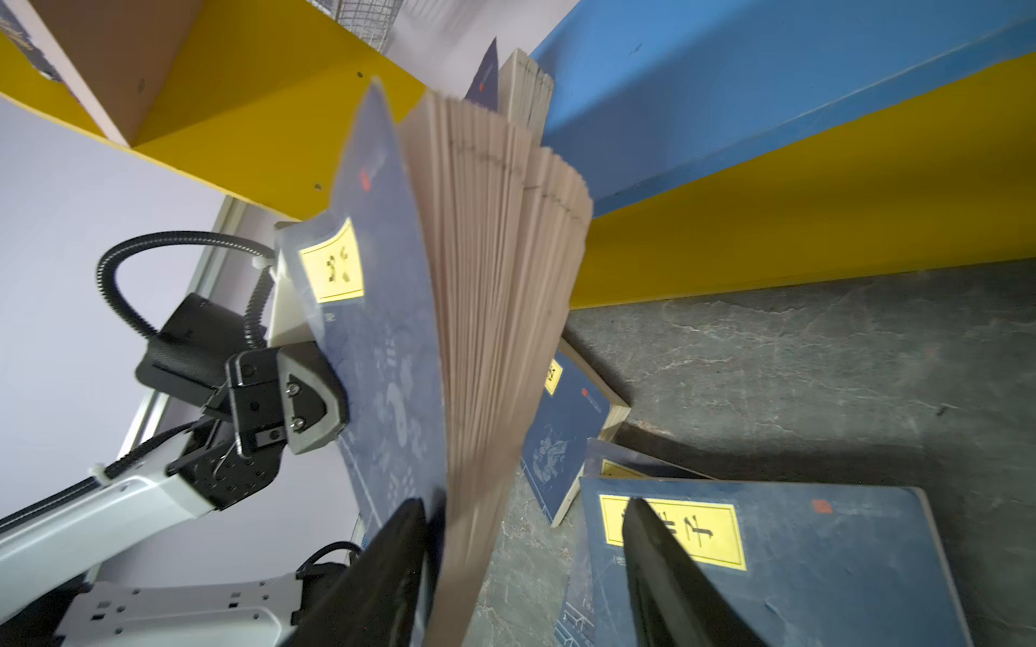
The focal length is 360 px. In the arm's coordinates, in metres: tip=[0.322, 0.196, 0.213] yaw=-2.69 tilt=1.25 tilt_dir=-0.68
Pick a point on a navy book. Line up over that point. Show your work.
Navy book: pixel (825, 560)
Spot straight below the gripper: (518, 519)
Offset right in the image ≈ 0.015 m
Offset up in the image ≈ -0.011 m
Image right, in the arm's axes = (cos(yaw), sin(yaw)) = (cos(-2.69), sin(-2.69)) = (-0.900, -0.436)
Image up, in the arm's axes = (-sin(yaw), cos(yaw)) = (0.436, -0.900)
Move = offset right · image right + offset up · image up = 0.015 · (-0.900, -0.436) + (-0.011) · (0.436, -0.900) = (-0.018, 0.003) m
New position = tip + move = (0.322, 0.196) + (-0.018, 0.003) = (0.304, 0.199) m
Distance to move = √((-0.018)² + 0.003²) = 0.018 m
Already lined up (within 0.02 m)? 0.018 < 0.02, so yes
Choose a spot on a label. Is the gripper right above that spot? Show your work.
Label: pixel (703, 524)
Spot straight below the gripper: (518, 519)
Offset right in the image ≈ -0.039 m (measured in the arm's xy plane; from this camera angle, the point appears right of the landing spot)
Offset up in the image ≈ 0.005 m
Image right, in the arm's axes = (cos(yaw), sin(yaw)) = (cos(-2.69), sin(-2.69)) = (-0.900, -0.436)
Image up, in the arm's axes = (-sin(yaw), cos(yaw)) = (0.436, -0.900)
Move = offset right · image right + offset up · image up = -0.039 · (-0.900, -0.436) + 0.005 · (0.436, -0.900) = (0.037, 0.013) m
New position = tip + move = (0.322, 0.196) + (0.037, 0.013) = (0.359, 0.209) m
Distance to move = √(0.037² + 0.013²) = 0.039 m
Lined up (within 0.02 m)? 0.039 ≥ 0.02, so no
